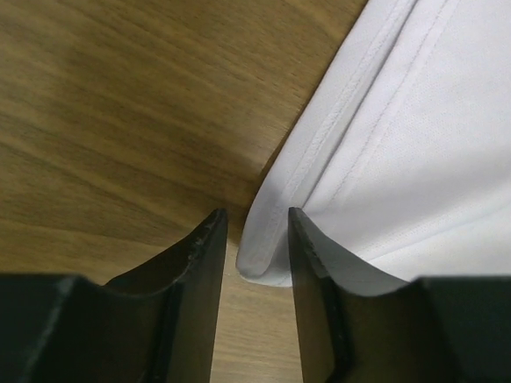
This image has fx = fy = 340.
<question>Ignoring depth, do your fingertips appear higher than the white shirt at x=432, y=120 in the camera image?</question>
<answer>No.</answer>
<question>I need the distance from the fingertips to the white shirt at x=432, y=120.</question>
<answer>100 millimeters.</answer>
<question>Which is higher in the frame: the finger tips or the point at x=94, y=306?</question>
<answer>The finger tips.</answer>
